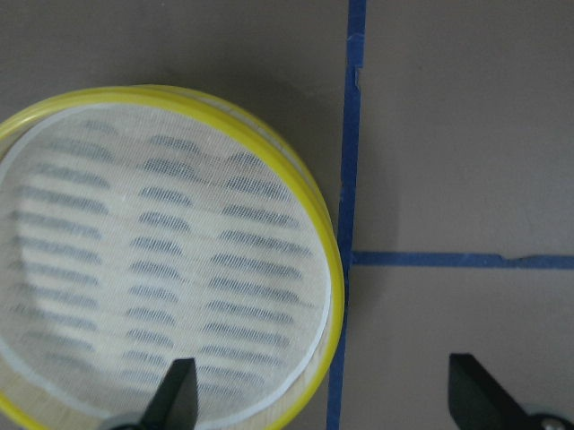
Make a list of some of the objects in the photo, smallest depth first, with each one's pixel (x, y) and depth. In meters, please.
1. blue tape: [351, 184]; 0.264 m
2. blue tape: [453, 260]; 0.276 m

